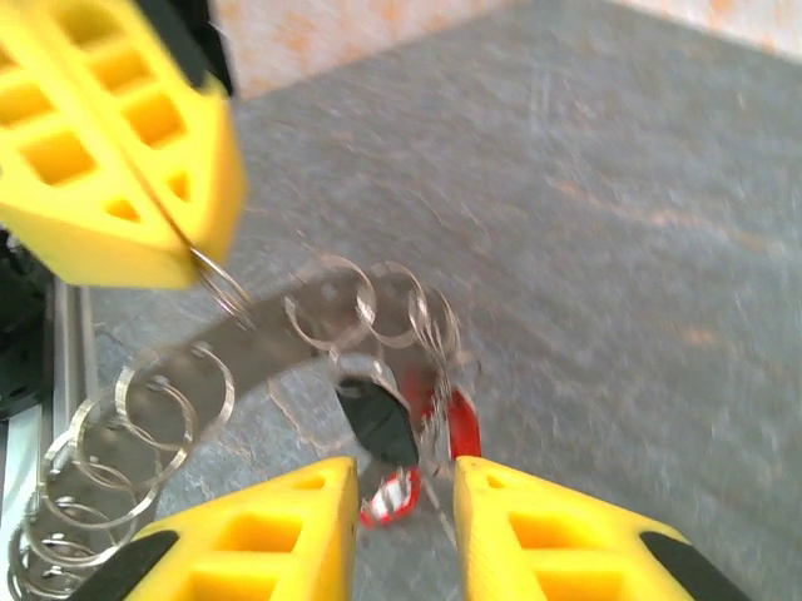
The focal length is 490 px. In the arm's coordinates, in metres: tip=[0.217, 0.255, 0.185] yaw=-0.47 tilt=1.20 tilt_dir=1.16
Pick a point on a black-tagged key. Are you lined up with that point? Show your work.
Black-tagged key: pixel (382, 423)
Where the gripper would land, going straight down: below the picture
Error right in the picture ≈ -0.012 m
Error up in the picture ≈ 0.031 m
Picture right, in the arm's axes = (cos(yaw), sin(yaw)) = (cos(-0.47), sin(-0.47)) = (0.892, -0.453)
Picture up, in the arm's axes = (-sin(yaw), cos(yaw)) = (0.453, 0.892)
Move = error right × picture right + error up × picture up = -0.012 × (0.892, -0.453) + 0.031 × (0.453, 0.892) = (0.003, 0.033) m
New position = tip + move = (0.217, 0.255) + (0.003, 0.033) = (0.220, 0.288) m
Length of the move = √(0.003² + 0.033²) = 0.033 m
Lined up (within 0.02 m)? 0.033 ≥ 0.02, so no
